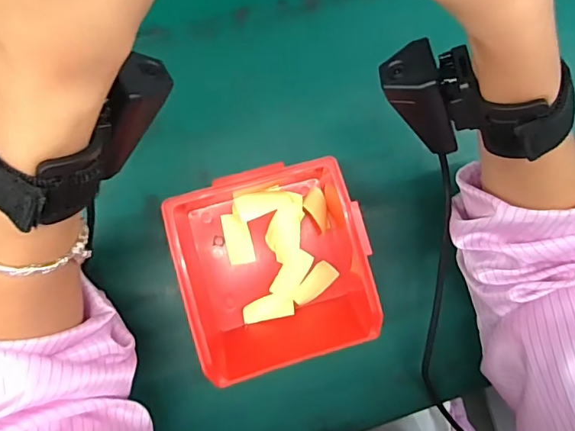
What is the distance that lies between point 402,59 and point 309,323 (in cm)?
20.8

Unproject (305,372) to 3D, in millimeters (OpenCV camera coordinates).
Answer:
(15, 128, 386)

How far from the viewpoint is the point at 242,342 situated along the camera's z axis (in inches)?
14.14

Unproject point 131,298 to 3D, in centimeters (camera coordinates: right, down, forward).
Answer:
(-12.0, 6.5, 37.7)

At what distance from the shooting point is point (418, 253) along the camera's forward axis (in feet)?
1.26

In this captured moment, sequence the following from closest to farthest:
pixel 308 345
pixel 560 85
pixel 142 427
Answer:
pixel 560 85 → pixel 142 427 → pixel 308 345

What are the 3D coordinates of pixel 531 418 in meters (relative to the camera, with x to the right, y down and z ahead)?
(0.147, 0.122, 0.276)

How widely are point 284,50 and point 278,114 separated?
52mm

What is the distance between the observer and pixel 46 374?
10.26 inches

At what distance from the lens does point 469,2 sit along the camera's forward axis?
168 millimetres

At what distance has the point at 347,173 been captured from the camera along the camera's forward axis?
0.40 meters

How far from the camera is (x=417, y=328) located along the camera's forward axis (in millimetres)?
381

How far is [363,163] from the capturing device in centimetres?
39.3

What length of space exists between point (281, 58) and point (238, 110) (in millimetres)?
56

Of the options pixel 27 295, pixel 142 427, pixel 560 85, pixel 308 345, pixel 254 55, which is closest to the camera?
pixel 560 85

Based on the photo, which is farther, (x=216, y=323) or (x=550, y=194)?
(x=216, y=323)

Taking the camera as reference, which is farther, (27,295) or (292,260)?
(292,260)

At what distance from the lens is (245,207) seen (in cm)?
36.9

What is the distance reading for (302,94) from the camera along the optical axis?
38.7 cm

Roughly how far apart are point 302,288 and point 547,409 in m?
0.18

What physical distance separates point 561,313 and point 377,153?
0.18 meters

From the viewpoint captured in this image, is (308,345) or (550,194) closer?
(550,194)

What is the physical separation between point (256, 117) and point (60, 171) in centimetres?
21.3
